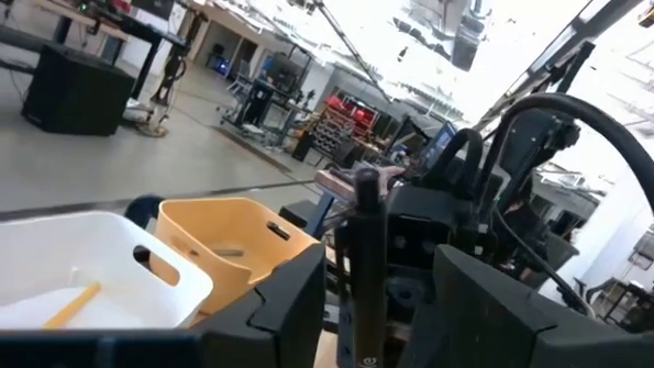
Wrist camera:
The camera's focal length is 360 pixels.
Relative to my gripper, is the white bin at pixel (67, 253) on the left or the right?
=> In this image, the white bin at pixel (67, 253) sits on the gripper's left.
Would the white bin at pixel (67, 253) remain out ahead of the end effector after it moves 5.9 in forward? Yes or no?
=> Yes
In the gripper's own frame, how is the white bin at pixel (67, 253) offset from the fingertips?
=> The hand-frame displacement from the fingertips to the white bin at pixel (67, 253) is 10.8 in left, 4.0 in down and 7.5 in forward.
